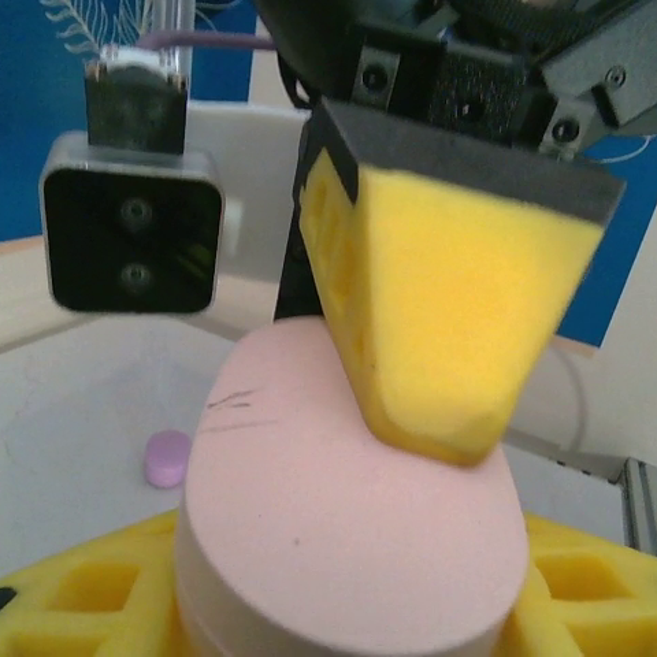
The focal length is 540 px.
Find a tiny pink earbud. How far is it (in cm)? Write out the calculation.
Location: (167, 457)
Opposite edges: (160, 487), (171, 430)
Span in the image = √((171 - 160)² + (487 - 430)²) = 58 px
Physical span ≈ 5.5 cm
Depth = focal length × physical span / span in the image = 540 × 5.5 / 58 = 51.2 cm
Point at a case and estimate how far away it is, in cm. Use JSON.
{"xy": [333, 507], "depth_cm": 6.1}
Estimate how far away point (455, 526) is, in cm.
6.3
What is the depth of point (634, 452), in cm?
66.7
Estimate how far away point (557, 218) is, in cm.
7.2
